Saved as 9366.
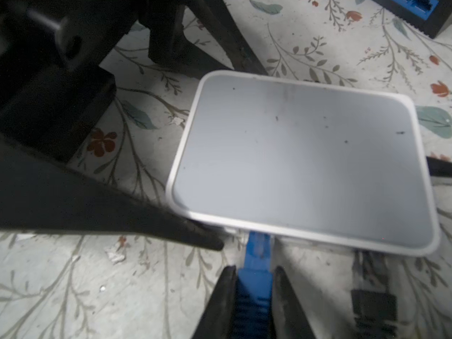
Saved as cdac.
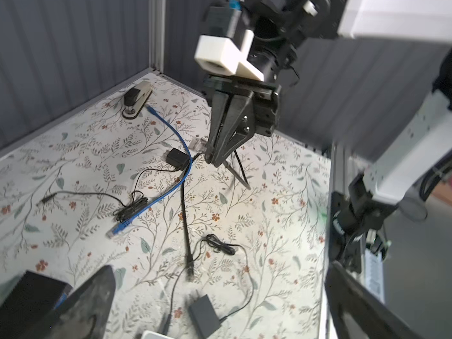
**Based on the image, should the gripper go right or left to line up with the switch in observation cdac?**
left

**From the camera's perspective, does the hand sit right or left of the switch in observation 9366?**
left

